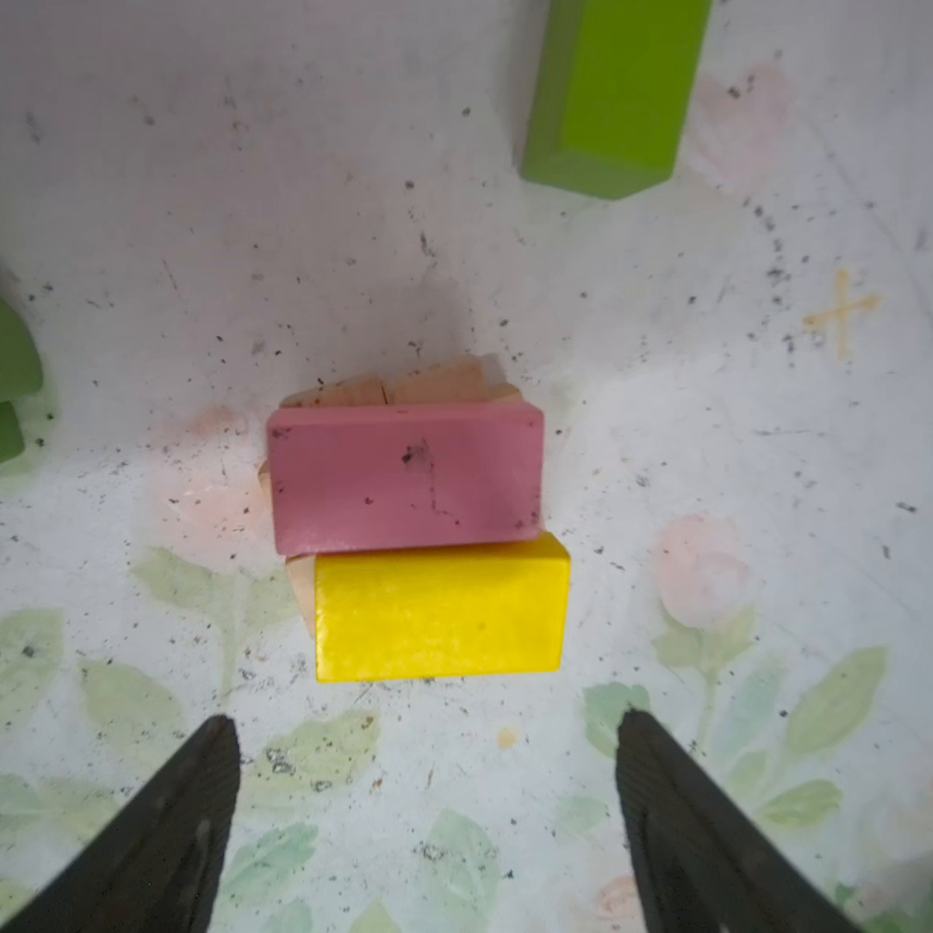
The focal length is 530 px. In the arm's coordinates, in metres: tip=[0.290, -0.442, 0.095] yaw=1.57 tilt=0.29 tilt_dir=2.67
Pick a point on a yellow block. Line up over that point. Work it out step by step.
Yellow block: at (427, 610)
Where the gripper would land: (410, 655)
Error right in the image ≈ 0.004 m
Error up in the image ≈ 0.010 m
Image right, in the arm's axes = (cos(yaw), sin(yaw)) = (cos(1.57), sin(1.57)) = (0.001, 1.000)
Image up, in the arm's axes = (-sin(yaw), cos(yaw)) = (-1.000, 0.001)
Move = error right * image right + error up * image up = 0.004 * (0.001, 1.000) + 0.010 * (-1.000, 0.001) = (-0.010, 0.004) m
New position = tip + move = (0.290, -0.442) + (-0.010, 0.004) = (0.280, -0.438) m
Length of the move = sqrt((-0.010)^2 + 0.004^2) = 0.011 m
Lined up already (within 0.02 m)? 0.011 < 0.02, so yes
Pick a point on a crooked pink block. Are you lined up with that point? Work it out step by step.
Crooked pink block: at (385, 477)
Where the gripper would land: (410, 655)
Error right in the image ≈ -0.005 m
Error up in the image ≈ 0.040 m
Image right, in the arm's axes = (cos(yaw), sin(yaw)) = (cos(1.57), sin(1.57)) = (0.001, 1.000)
Image up, in the arm's axes = (-sin(yaw), cos(yaw)) = (-1.000, 0.001)
Move = error right * image right + error up * image up = -0.005 * (0.001, 1.000) + 0.040 * (-1.000, 0.001) = (-0.040, -0.005) m
New position = tip + move = (0.290, -0.442) + (-0.040, -0.005) = (0.250, -0.447) m
Length of the move = sqrt((-0.040)^2 + (-0.005)^2) = 0.040 m
Lined up (within 0.02 m)? 0.040 >= 0.02, so no
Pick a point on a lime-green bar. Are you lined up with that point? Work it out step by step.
Lime-green bar: at (618, 63)
Where the gripper would land: (410, 655)
Error right in the image ≈ 0.048 m
Error up in the image ≈ 0.122 m
Image right, in the arm's axes = (cos(yaw), sin(yaw)) = (cos(1.57), sin(1.57)) = (0.001, 1.000)
Image up, in the arm's axes = (-sin(yaw), cos(yaw)) = (-1.000, 0.001)
Move = error right * image right + error up * image up = 0.048 * (0.001, 1.000) + 0.122 * (-1.000, 0.001) = (-0.122, 0.048) m
New position = tip + move = (0.290, -0.442) + (-0.122, 0.048) = (0.168, -0.394) m
Length of the move = sqrt((-0.122)^2 + 0.048^2) = 0.131 m
Lined up (within 0.02 m)? 0.131 >= 0.02, so no
